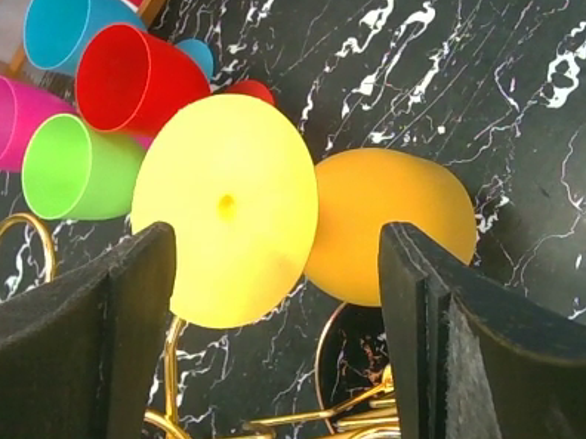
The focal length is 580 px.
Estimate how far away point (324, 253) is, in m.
0.245
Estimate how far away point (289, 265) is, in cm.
17.6
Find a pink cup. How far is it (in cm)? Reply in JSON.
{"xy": [3, 101], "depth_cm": 54.0}
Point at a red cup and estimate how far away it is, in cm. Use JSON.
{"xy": [119, 71], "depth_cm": 48.0}
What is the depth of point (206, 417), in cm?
55.0
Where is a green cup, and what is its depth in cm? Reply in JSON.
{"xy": [65, 175], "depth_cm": 49.6}
